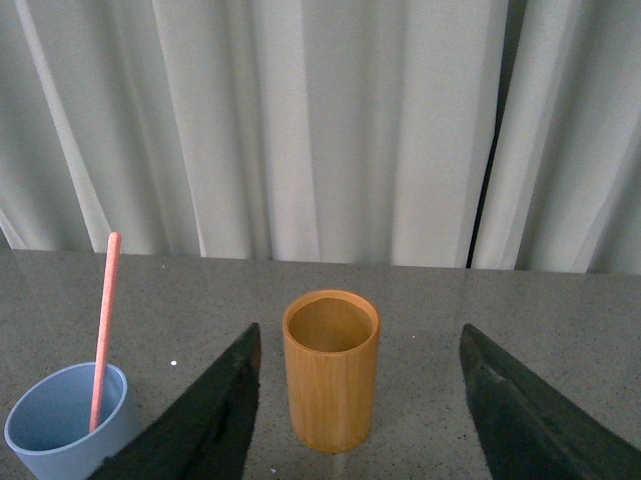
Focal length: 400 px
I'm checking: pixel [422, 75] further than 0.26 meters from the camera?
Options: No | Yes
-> Yes
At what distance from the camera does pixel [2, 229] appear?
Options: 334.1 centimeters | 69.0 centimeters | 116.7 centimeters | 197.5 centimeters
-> 69.0 centimeters
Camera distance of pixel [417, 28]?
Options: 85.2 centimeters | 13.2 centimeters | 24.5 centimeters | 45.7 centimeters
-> 45.7 centimeters
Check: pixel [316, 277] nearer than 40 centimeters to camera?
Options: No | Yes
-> No
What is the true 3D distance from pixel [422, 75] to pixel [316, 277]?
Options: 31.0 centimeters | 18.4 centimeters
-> 31.0 centimeters
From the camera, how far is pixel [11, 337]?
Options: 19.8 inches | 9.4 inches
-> 19.8 inches
